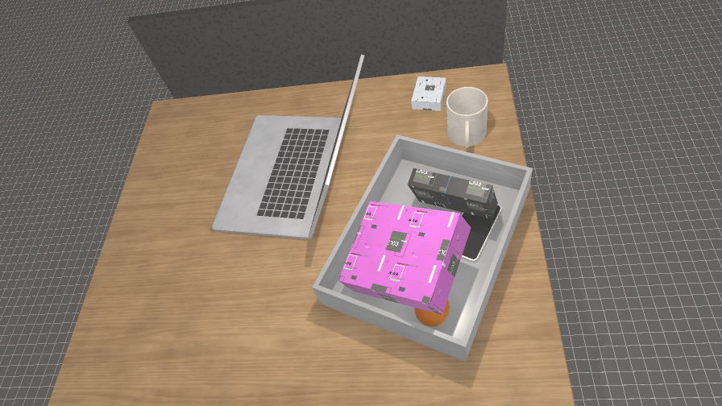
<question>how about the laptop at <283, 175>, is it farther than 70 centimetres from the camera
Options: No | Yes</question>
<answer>Yes</answer>
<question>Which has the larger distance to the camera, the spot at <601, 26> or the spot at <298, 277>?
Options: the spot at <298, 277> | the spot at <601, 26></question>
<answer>the spot at <601, 26></answer>
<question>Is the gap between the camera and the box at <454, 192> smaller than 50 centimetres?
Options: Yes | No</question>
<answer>No</answer>
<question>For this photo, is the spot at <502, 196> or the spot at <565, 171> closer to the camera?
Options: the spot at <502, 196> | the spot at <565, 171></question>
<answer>the spot at <502, 196></answer>
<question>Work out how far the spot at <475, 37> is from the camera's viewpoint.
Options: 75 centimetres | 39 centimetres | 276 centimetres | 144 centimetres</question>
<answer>144 centimetres</answer>
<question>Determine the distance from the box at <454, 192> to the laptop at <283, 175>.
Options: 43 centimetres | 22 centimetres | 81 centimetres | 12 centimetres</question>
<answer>43 centimetres</answer>
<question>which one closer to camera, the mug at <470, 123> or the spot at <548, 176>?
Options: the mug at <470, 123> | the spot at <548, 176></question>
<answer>the mug at <470, 123></answer>
